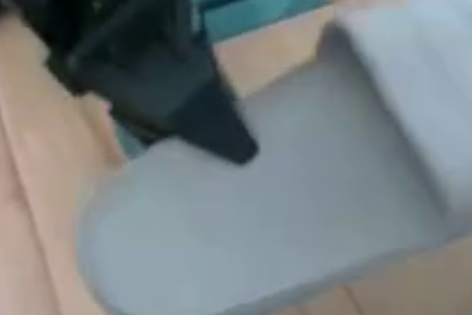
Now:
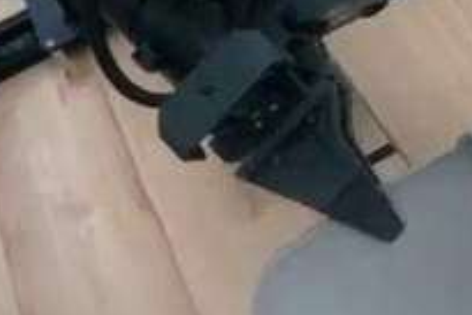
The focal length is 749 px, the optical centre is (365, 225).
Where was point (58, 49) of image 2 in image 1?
out of view
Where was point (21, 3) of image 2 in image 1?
out of view
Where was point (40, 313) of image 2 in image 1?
out of view
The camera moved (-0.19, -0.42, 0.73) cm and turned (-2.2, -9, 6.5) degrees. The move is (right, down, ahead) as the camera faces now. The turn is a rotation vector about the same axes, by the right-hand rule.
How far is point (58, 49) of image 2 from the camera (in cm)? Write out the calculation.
Match in image 1: out of view, so can't triangulate
Depth ≈ 77.5 cm
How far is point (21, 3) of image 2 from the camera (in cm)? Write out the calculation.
Match in image 1: out of view, so can't triangulate
Depth ≈ 84.8 cm
